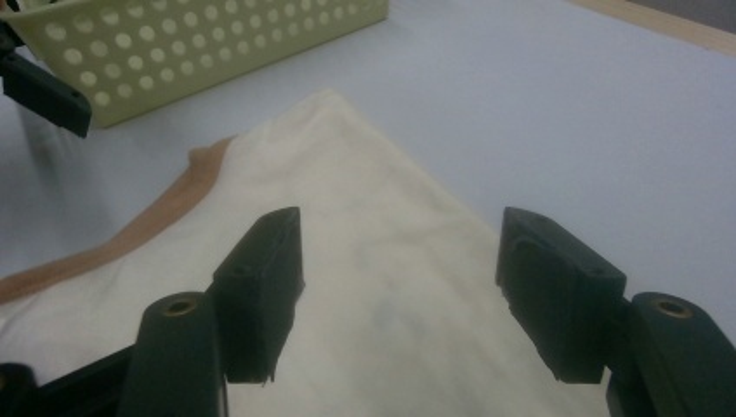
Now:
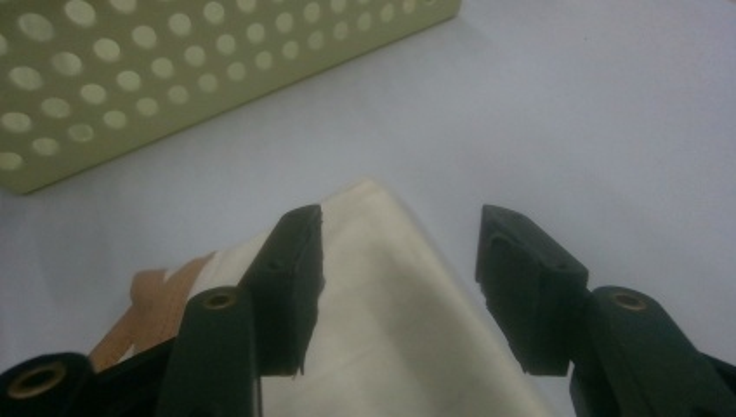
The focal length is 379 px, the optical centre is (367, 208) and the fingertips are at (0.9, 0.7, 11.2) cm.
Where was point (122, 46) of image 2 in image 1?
[177, 24]
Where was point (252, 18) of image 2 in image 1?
[253, 11]
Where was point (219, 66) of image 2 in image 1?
[232, 43]
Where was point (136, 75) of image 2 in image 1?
[183, 44]
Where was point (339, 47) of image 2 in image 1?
[308, 36]
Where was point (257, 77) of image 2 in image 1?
[256, 53]
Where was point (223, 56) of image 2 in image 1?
[235, 35]
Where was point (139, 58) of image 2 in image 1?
[186, 32]
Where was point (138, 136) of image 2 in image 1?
[179, 90]
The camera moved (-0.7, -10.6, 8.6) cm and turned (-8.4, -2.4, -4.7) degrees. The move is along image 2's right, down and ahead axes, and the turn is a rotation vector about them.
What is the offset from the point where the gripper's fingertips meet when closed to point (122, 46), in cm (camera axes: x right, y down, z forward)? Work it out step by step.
Match in image 1: (177, 24)
Lens distortion: small
Corrected for the turn = (177, 24) rotated by (8.4, 2.4, 4.7) degrees = (199, -62)
Parallax in y = -62 - 46 = -108 px
Pixels from centre = -62 - 208 = -270 px
Depth = (focal length * move down - pixels from centre * move ahead) / parallax = (379 * (-10.6) - (-270) * 8.6) / (-108) = (-4017.4 - (-2322)) / (-108) = -1695.4 / (-108) = 15.7 cm
Right of the camera: about -10.3 cm
Down from the camera: about -6.8 cm
Offset = (right, down, depth) - fingertips = (-10.3, -6.8, 15.7) - (0.9, 0.7, 11.2) = (-11.2, -7.5, 4.5) cm
Would the fingertips close on that exact spot? no
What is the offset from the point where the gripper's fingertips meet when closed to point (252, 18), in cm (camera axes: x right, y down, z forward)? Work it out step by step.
Match in image 1: (253, 11)
Lens distortion: small
Corrected for the turn = (253, 11) rotated by (8.4, 2.4, 4.7) degrees = (280, -72)
Parallax in y = -72 - 18 = -90 px
Pixels from centre = -72 - 208 = -280 px
Depth = (focal length * move down - pixels from centre * move ahead) / parallax = (379 * (-10.6) - (-280) * 8.6) / (-90) = (-4017.4 - (-2408)) / (-90) = -1609.4 / (-90) = 17.9 cm
Right of the camera = (x - centre x) * depth / focal length = (252 - 367) * 17.9 / 379 = -5.4 cm
Down from the camera = (y - centre y) * depth / focal length = (18 - 208) * 17.9 / 379 = -9.0 cm
Offset = (right, down, depth) - fingertips = (-5.4, -9.0, 17.9) - (0.9, 0.7, 11.2) = (-6.3, -9.7, 6.7) cm
Would the fingertips close on that exact spot? no
